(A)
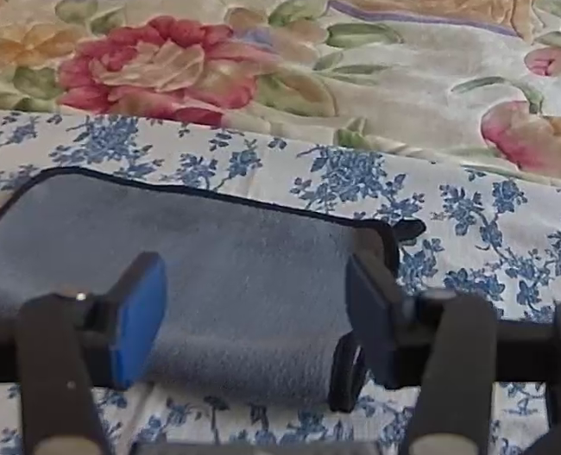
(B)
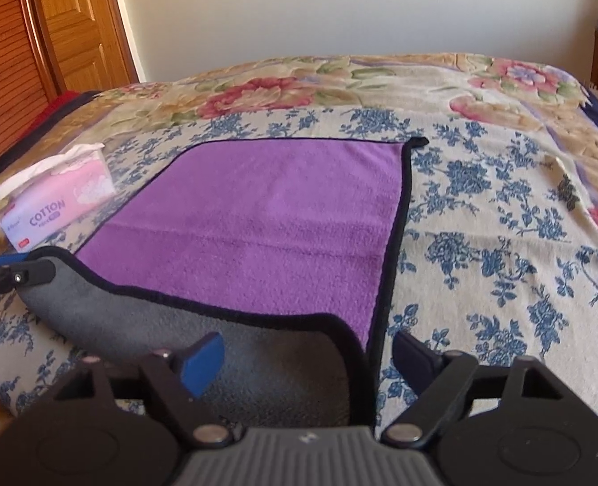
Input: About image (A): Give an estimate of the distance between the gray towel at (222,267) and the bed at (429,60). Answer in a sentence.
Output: They're about 45 centimetres apart.
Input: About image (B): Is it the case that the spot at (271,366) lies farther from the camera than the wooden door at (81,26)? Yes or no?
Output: No.
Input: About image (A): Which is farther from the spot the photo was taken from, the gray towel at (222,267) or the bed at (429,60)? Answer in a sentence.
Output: The bed is the farther one.
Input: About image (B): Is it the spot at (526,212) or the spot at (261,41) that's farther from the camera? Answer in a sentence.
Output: The spot at (261,41) is deeper.
